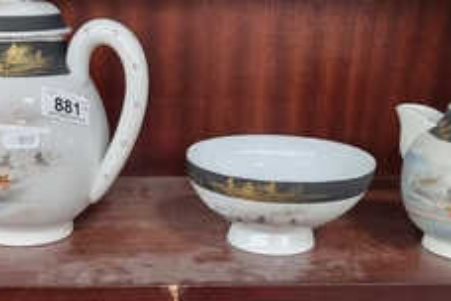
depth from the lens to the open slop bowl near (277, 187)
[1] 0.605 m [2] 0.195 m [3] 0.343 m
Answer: 1
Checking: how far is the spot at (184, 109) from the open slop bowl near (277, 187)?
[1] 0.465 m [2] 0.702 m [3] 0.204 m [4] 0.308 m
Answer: 3
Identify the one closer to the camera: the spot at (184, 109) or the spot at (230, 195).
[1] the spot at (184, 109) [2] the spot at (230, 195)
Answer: 2
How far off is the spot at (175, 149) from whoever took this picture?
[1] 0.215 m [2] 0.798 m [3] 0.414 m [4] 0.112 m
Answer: 2
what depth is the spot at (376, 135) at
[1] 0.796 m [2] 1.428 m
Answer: 1
